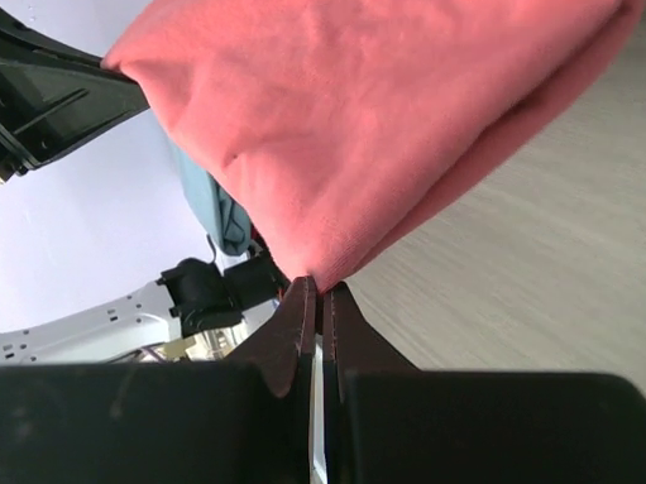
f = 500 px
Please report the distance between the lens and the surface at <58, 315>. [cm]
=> 88.2 centimeters
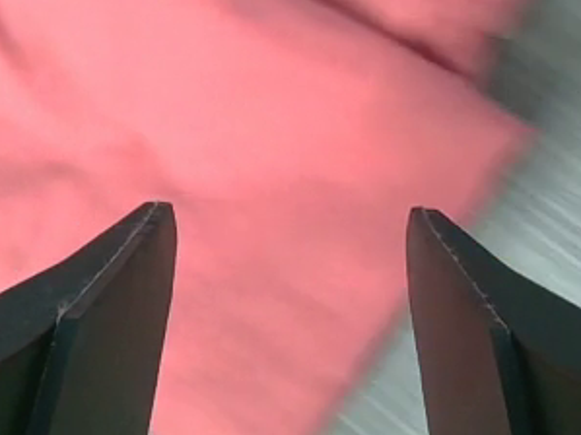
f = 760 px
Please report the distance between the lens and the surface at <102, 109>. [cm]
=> 28.6 centimeters
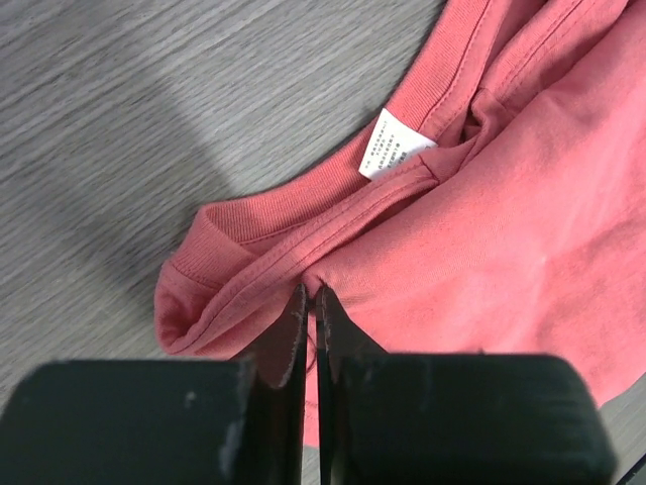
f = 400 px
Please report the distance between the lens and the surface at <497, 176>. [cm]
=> 14.8 centimeters
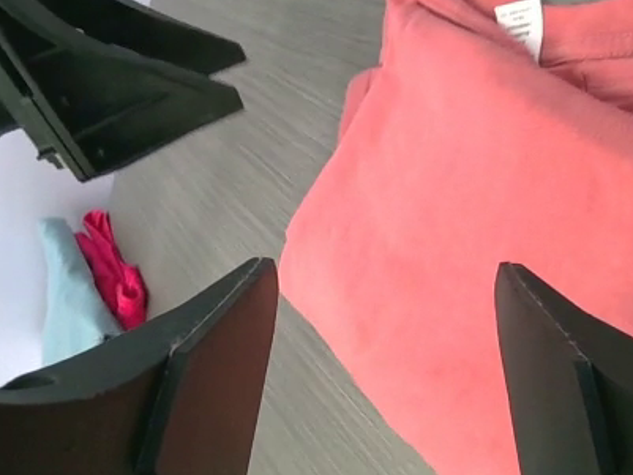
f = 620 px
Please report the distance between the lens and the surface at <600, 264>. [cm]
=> 20.9 centimeters
